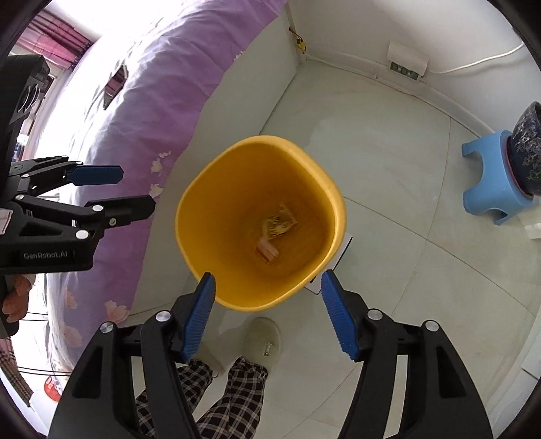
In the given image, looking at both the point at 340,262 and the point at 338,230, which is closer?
the point at 338,230

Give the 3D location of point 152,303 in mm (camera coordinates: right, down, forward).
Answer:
(-365, 254, 540)

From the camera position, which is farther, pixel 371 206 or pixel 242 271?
pixel 371 206

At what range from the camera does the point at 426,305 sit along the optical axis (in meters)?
0.487

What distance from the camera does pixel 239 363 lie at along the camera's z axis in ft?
1.679

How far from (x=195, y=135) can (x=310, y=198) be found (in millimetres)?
293

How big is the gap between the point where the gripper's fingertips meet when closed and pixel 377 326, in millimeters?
75

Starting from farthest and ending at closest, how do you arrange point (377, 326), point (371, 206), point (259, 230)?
1. point (371, 206)
2. point (259, 230)
3. point (377, 326)

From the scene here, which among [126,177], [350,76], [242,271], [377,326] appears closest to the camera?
[377,326]

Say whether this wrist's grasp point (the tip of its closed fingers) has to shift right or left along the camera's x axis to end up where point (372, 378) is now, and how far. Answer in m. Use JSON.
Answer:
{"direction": "right", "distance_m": 0.031}

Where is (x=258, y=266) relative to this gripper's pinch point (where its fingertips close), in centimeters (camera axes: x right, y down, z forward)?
(-2.6, 6.2, 32.3)

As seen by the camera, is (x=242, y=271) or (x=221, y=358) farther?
(x=221, y=358)

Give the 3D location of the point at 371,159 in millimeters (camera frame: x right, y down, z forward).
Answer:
(325, -198, 585)

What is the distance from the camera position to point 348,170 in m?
0.602

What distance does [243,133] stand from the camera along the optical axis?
1.967 ft

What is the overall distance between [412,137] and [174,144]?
715mm

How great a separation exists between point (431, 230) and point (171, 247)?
2.572ft

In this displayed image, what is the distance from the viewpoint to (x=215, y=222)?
38.9 centimetres

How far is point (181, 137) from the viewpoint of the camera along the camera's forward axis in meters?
0.315

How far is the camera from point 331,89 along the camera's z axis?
2.104ft

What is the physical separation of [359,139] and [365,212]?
24.3 centimetres

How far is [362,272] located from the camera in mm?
558

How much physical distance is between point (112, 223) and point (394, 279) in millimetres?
660

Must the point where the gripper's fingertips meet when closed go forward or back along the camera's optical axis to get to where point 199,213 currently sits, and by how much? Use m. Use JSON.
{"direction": "forward", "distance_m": 0.204}

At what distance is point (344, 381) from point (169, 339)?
73.1 centimetres

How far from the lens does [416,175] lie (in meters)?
0.541

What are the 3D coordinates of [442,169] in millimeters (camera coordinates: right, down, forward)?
(593, -181, 513)
